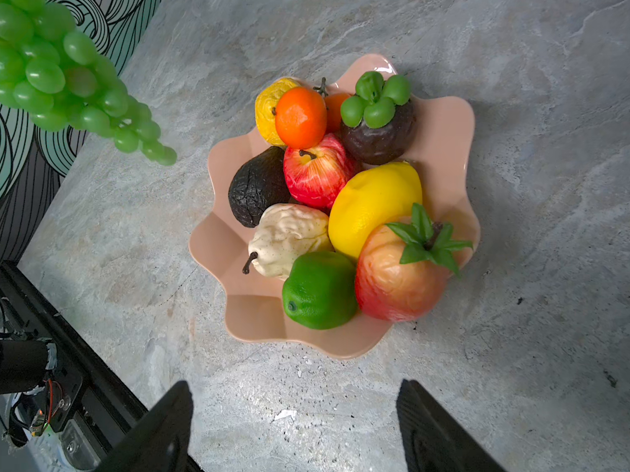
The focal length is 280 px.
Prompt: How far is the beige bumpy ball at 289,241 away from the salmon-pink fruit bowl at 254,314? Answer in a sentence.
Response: I get 70 mm.

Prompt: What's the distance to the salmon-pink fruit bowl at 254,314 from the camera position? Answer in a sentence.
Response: I'd say 236 mm.

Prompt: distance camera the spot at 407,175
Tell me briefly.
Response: Estimated at 212 mm.

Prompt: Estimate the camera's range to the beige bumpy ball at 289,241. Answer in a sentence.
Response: I'd estimate 217 mm.

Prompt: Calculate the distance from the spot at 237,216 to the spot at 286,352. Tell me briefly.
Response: Close to 131 mm.

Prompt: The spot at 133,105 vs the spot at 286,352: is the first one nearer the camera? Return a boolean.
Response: True

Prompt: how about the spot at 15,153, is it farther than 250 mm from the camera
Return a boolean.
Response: True

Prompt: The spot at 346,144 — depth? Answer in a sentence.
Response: The spot at 346,144 sits about 234 mm away.

